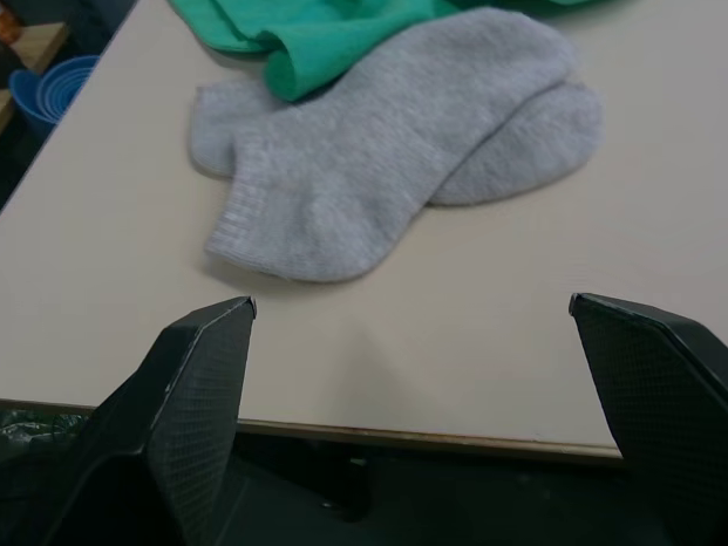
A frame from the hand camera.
Q: Locate any socks and estimate the distance from the camera (inches).
A: (x=386, y=147), 7.1 inches
